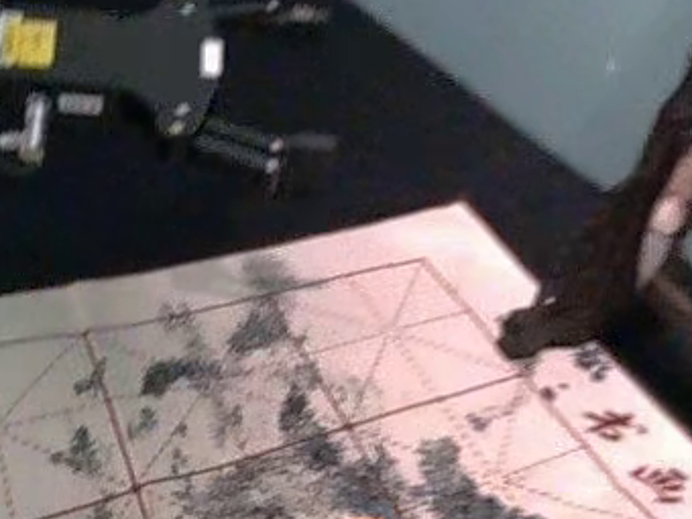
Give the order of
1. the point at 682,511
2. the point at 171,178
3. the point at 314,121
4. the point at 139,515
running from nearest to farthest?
1. the point at 139,515
2. the point at 682,511
3. the point at 171,178
4. the point at 314,121

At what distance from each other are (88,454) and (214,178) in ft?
0.75

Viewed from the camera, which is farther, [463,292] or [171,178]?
[171,178]

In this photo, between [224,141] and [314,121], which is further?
[314,121]

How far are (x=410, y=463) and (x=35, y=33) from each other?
0.807 ft

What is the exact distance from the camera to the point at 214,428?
0.36 m

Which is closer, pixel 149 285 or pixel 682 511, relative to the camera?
pixel 682 511

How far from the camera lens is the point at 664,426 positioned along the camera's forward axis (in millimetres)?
385

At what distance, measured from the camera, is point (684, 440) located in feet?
1.24

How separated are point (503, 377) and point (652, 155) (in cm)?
12.7

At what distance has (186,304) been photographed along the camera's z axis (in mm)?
422

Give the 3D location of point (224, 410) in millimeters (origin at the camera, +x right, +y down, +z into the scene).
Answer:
(-56, 70, 367)

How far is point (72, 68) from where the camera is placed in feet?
1.10

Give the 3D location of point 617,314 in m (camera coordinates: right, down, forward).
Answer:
(0.140, 0.029, 0.417)

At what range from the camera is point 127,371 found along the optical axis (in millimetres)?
378

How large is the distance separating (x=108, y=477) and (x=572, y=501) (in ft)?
0.65

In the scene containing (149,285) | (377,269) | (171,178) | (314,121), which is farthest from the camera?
(314,121)

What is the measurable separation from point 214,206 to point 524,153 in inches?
9.11

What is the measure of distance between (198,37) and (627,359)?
267 mm

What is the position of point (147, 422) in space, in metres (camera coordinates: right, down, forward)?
(-0.089, 0.073, 0.355)

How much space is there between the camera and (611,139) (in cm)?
54.2

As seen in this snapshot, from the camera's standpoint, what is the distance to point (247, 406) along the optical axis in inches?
14.60

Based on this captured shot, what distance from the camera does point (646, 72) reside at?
0.51m
